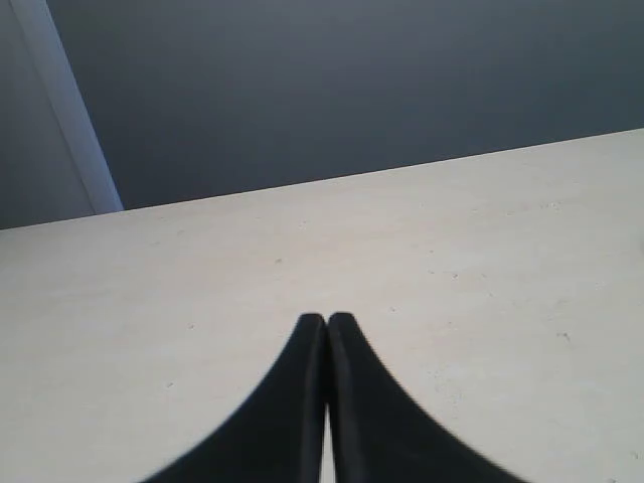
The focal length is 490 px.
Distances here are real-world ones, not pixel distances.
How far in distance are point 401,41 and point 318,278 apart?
566 mm

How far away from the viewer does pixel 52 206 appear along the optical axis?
0.93 metres

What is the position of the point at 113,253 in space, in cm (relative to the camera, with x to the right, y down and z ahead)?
(-24.5, 4.0, 58.9)

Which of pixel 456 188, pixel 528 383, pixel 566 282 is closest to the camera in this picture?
pixel 528 383

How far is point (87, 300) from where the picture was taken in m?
0.51

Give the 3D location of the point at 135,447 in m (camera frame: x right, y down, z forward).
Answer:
(-0.125, 0.154, 0.339)

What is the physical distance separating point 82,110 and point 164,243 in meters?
0.47

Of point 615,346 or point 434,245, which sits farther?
point 434,245

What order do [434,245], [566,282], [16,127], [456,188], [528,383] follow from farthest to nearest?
[16,127]
[456,188]
[434,245]
[566,282]
[528,383]

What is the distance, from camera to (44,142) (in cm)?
89.8

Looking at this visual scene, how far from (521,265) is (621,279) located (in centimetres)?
7.8

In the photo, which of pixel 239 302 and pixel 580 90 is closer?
pixel 239 302

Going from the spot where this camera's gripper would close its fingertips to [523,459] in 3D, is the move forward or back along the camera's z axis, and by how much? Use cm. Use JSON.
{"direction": "forward", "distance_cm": 17.1}

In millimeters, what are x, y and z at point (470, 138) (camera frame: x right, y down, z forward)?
(300, -161, 991)

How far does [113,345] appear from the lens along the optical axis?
0.44m

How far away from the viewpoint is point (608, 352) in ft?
1.16

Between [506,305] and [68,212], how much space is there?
2.700 ft

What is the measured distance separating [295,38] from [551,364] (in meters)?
0.70

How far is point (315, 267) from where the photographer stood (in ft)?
1.65

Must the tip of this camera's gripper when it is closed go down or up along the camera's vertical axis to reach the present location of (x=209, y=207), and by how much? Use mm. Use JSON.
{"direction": "up", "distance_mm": 47}

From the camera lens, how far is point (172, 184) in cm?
100.1

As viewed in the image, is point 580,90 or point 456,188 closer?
point 456,188

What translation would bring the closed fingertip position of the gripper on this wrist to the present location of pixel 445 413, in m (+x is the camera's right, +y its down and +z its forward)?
(0.080, 0.095, 0.208)

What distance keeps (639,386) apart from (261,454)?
349 mm

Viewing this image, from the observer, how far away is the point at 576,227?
19.77 inches

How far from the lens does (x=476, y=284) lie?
442mm

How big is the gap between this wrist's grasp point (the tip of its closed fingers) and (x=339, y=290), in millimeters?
345
